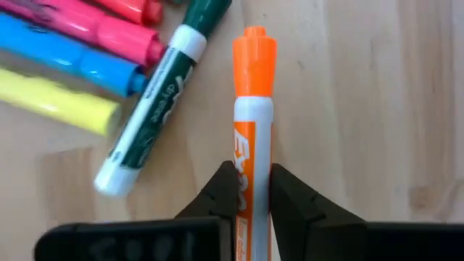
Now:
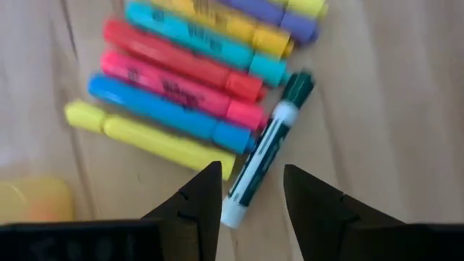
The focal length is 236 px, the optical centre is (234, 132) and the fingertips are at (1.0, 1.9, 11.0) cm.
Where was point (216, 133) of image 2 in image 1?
[85, 66]
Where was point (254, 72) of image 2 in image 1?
out of view
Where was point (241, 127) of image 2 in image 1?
[120, 57]
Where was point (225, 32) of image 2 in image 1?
out of view
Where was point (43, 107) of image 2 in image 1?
out of view
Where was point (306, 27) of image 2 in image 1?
out of view
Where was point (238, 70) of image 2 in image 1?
out of view
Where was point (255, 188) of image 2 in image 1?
[144, 144]
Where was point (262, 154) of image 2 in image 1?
[151, 98]
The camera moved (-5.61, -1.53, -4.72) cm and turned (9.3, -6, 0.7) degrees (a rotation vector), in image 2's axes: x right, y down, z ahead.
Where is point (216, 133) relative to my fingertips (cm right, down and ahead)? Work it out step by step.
Same point in image 1: (85, 66)
Lens distortion: small
With the camera's turn undone = (85, 66) rotated by (-9.3, 6, -0.7) degrees = (121, 110)
Parallax in x = 121 - 216 = -95 px
Pixels from centre = 121 - 234 = -113 px
Depth = (focal length * move right - pixels from centre * move ahead) / parallax = (236 * (-5.61) - (-113) * (-4.72)) / (-95) = (-1323.96 - 533.36) / (-95) = -1857.32 / (-95) = 19.6 cm
Right of the camera = (x - centre x) * depth / focal length = (216 - 234) * 19.6 / 236 = -1.5 cm
Down from the camera = (y - centre y) * depth / focal length = (133 - 132) * 19.6 / 236 = 0.1 cm
From the fingertips = (right, down, depth) - fingertips = (-1.5, 0.1, 19.6) - (1.0, 1.9, 11.0) = (-2.5, -1.8, 8.6) cm
Between the fingers? no
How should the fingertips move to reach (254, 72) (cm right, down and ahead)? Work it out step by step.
Same point in image 1: out of view, so can't triangulate
Estimated depth ≈ 19.3 cm
Right of the camera = (x - centre x) * depth / focal length = (254 - 234) * 19.3 / 236 = 1.6 cm
Down from the camera = (y - centre y) * depth / focal length = (72 - 132) * 19.3 / 236 = -4.9 cm
From the fingertips = (right, down, depth) - fingertips = (1.6, -4.9, 19.3) - (1.0, 1.9, 11.0) = (0.6, -6.8, 8.3) cm
Between the fingers? no
